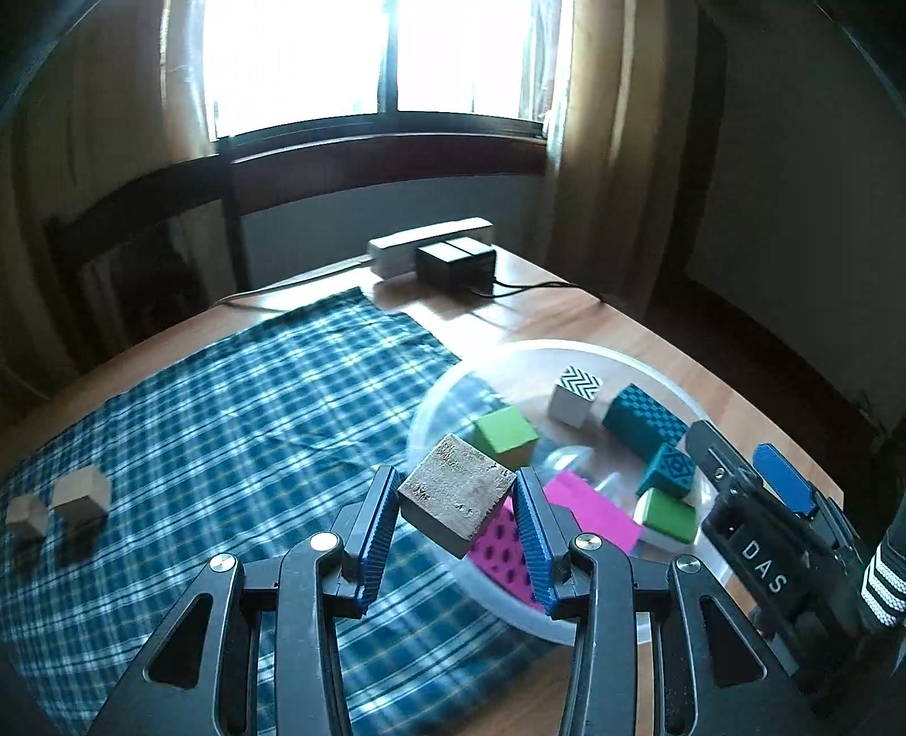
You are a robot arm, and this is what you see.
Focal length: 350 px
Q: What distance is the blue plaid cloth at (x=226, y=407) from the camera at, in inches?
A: Approx. 10 in.
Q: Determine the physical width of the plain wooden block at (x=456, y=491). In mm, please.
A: Approx. 31 mm.
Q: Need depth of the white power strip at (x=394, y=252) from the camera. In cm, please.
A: Approx. 39 cm.
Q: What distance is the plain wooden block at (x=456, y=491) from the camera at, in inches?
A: Approx. 4 in.
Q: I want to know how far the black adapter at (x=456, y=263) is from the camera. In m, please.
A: Approx. 0.37 m.
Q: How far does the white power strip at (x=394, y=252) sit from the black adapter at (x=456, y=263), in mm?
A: Approx. 77 mm.
